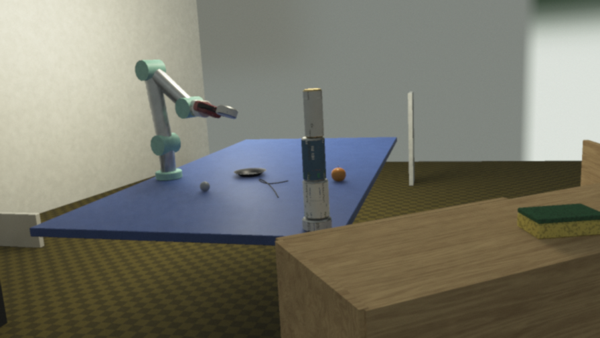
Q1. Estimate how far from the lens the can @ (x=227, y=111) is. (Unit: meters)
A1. 2.08 m

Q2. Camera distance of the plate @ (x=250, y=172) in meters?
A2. 2.40 m

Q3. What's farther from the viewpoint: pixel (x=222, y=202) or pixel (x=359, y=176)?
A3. pixel (x=359, y=176)

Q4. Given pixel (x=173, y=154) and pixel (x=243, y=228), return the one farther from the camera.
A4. pixel (x=173, y=154)

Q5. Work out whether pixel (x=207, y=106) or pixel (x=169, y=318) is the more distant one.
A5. pixel (x=169, y=318)

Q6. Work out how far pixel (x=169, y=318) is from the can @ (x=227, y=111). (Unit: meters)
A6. 1.18 m

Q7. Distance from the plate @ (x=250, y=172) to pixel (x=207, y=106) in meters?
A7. 0.41 m

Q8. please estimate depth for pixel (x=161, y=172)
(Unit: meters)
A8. 2.37 m

